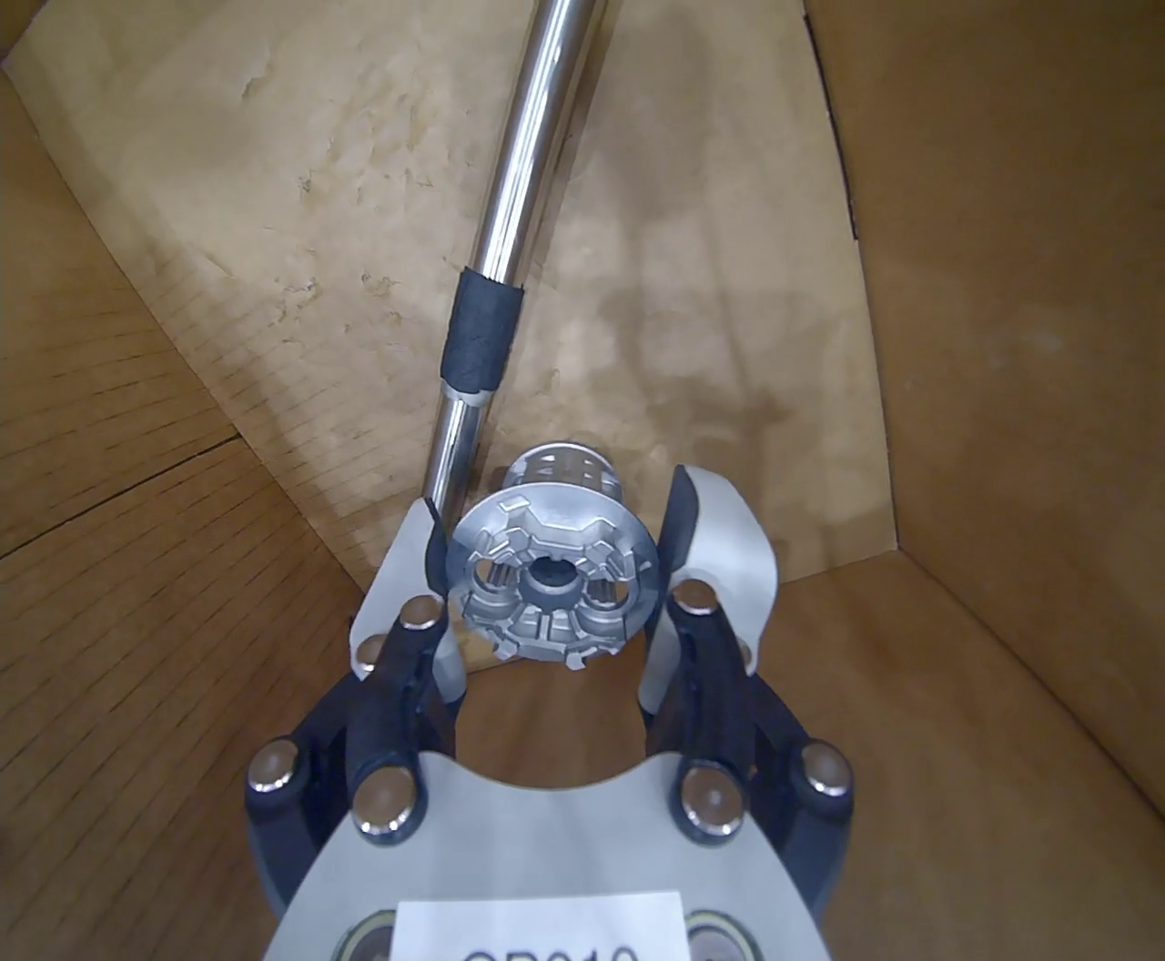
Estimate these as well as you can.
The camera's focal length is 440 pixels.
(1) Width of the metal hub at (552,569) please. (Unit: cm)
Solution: approx. 5.3 cm
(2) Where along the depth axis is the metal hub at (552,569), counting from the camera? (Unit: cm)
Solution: approx. 12.3 cm
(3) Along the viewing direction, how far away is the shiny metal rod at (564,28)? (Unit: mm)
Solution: approx. 98 mm
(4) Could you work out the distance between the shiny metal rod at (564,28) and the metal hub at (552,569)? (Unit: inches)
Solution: approx. 5.4 in
